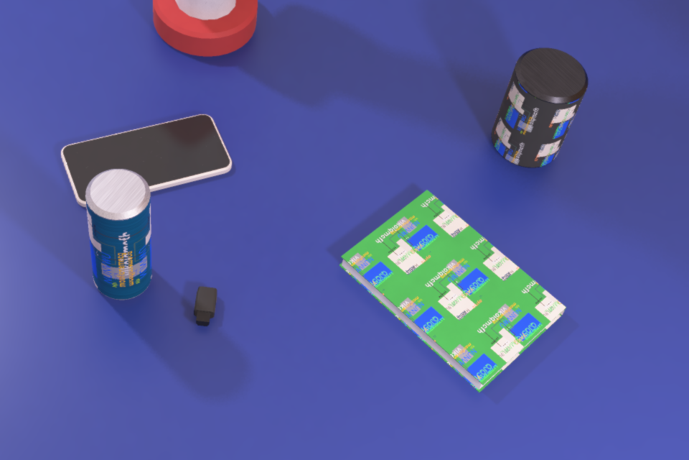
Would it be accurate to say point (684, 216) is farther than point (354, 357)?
Yes

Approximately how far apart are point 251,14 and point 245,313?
1.161 feet

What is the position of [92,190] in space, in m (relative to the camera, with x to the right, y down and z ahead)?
(-0.208, -0.032, 0.939)

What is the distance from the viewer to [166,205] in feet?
3.620

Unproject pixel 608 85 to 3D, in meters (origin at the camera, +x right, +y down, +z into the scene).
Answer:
(0.297, -0.162, 1.275)

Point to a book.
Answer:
(452, 289)

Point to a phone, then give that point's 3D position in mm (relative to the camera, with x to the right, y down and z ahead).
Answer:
(151, 154), at (-192, -74, 1126)

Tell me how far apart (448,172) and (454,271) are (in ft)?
0.439

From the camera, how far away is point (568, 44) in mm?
1305

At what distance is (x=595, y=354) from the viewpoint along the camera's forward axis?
1.069m

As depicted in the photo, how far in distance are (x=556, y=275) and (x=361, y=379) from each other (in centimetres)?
23.3

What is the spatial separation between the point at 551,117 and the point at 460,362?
268 millimetres

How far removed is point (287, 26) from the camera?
1.264 metres

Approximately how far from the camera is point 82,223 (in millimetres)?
1079

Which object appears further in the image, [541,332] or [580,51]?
[580,51]

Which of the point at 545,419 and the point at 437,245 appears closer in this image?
the point at 545,419

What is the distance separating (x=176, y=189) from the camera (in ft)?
3.662

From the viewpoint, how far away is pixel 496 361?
103.2cm

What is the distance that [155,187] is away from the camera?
43.56 inches
